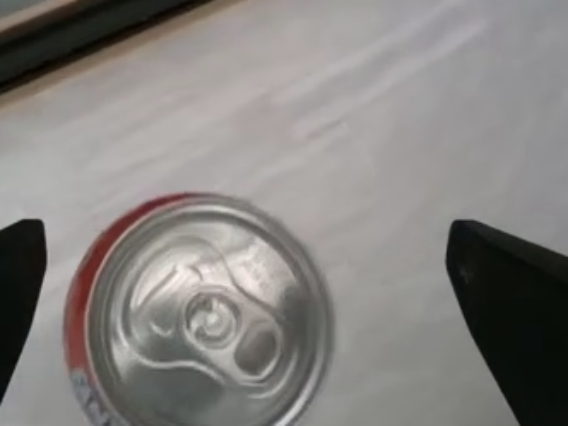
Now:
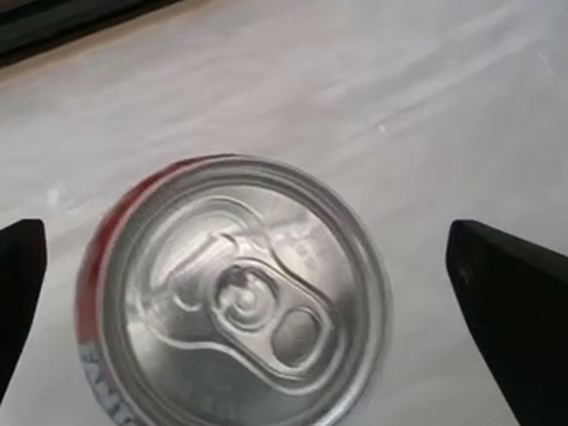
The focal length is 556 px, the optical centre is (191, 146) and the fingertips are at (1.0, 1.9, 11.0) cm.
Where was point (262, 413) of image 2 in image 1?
[232, 417]
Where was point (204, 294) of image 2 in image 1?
[176, 320]
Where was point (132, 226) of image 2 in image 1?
[111, 265]
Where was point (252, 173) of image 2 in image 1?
[211, 210]
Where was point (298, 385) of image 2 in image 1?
[261, 391]
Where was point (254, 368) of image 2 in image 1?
[222, 380]
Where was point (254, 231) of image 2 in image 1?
[215, 262]
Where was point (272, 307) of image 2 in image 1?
[235, 326]
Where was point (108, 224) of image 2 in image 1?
[89, 265]
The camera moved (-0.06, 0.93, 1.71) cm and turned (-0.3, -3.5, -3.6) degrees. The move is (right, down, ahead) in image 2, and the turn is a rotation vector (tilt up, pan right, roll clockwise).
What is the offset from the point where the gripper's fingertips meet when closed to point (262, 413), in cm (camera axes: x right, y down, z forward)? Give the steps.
Same point in image 1: (232, 417)
Lens distortion: small
Without the rotation = (232, 417) rotated by (0.3, 3.5, 3.6) degrees = (249, 418)
Parallax in x = 249 − 262 = -13 px
Pixels from centre = 249 − 191 = 58 px
Depth = (focal length × move right − pixels from centre × move ahead) / parallax = (556 × (-0.06) − 58 × 1.71) / (-13) = (-33.36 − 99.18) / (-13) = -132.54 / (-13) = 10.2 cm
Right of the camera = (x − centre x) × depth / focal length = (262 − 191) × 10.2 / 556 = 1.3 cm
Down from the camera = (y − centre y) × depth / focal length = (413 − 146) × 10.2 / 556 = 4.9 cm
Offset = (right, down, depth) − fingertips = (1.3, 4.9, 10.2) − (1.0, 1.9, 11.0) = (0.3, 3.0, -0.8) cm
Between the fingers? no
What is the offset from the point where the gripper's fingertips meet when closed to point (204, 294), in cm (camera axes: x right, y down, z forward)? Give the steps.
Same point in image 1: (176, 320)
Lens distortion: small
Without the rotation = (176, 320) rotated by (0.3, 3.5, 3.6) degrees = (199, 317)
Parallax in y = 317 − 294 = 23 px
Pixels from centre = 317 − 146 = 171 px
Depth = (focal length × move down − pixels from centre × move ahead) / parallax = (556 × 0.93 − 171 × 1.71) / 23 = (517.08 − 292.41) / 23 = 224.67 / 23 = 9.8 cm
Right of the camera = (x − centre x) × depth / focal length = (204 − 191) × 9.8 / 556 = 0.2 cm
Down from the camera = (y − centre y) × depth / focal length = (294 − 146) × 9.8 / 556 = 2.6 cm
Offset = (right, down, depth) − fingertips = (0.2, 2.6, 9.8) − (1.0, 1.9, 11.0) = (-0.8, 0.7, -1.2) cm
Between the fingers? yes
